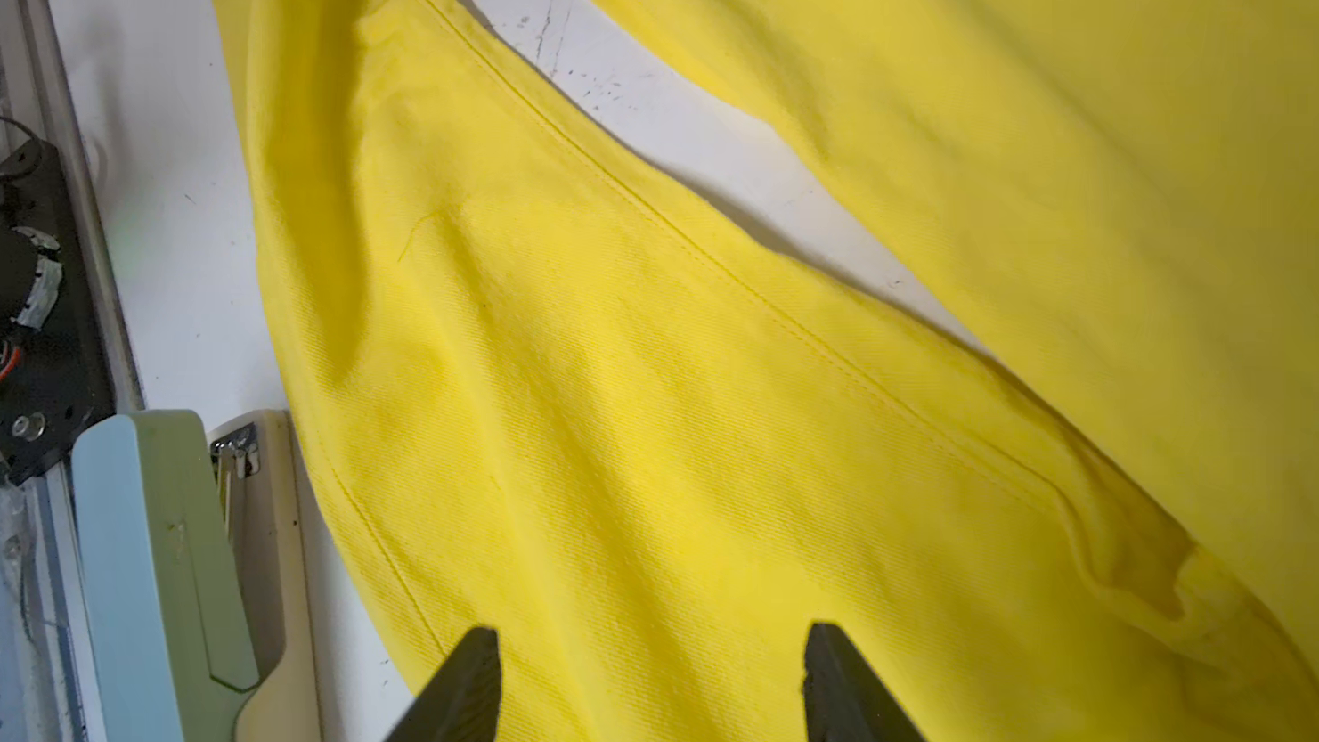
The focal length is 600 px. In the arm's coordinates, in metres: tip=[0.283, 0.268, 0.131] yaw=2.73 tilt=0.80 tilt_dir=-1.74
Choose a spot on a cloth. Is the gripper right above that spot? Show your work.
Cloth: pixel (643, 452)
Where the gripper would land: (722, 587)
Gap right in the image ≈ -0.027 m
Gap up in the image ≈ 0.041 m
Image right, in the arm's axes = (cos(yaw), sin(yaw)) = (cos(2.73), sin(2.73)) = (-0.916, 0.400)
Image up, in the arm's axes = (-sin(yaw), cos(yaw)) = (-0.400, -0.916)
Move = gap right * image right + gap up * image up = -0.027 * (-0.916, 0.400) + 0.041 * (-0.400, -0.916) = (0.008, -0.048) m
Goal = tip + move = (0.283, 0.268) + (0.008, -0.048) = (0.291, 0.220) m
Distance to move = sqrt(0.008^2 + (-0.048)^2) = 0.049 m
Lined up (within 0.02 m)? 0.049 >= 0.02, so no
